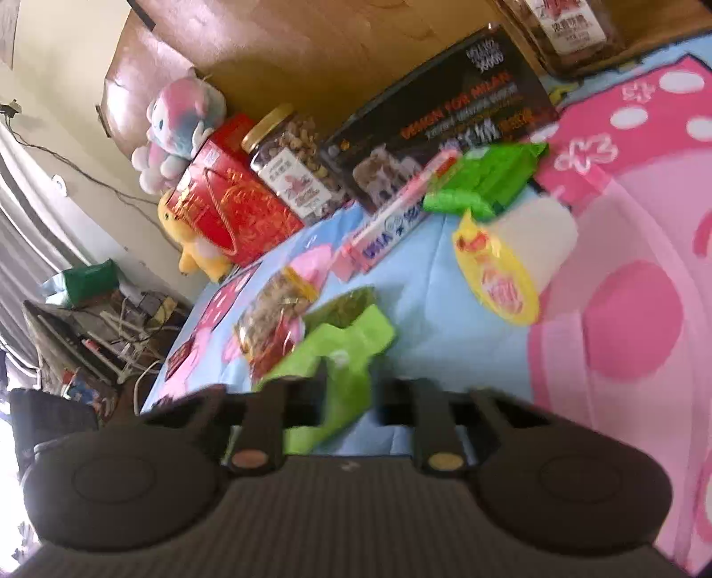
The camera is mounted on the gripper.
Tell me the distance from the camera to point (396, 441). Round it.
I'd say 0.13 m.

Determine the additional camera distance of point (305, 118) over point (524, 393). Round it.
By about 0.29 m.

What is the distance between the camera and point (256, 142)? Round it.
Close to 0.39 m.

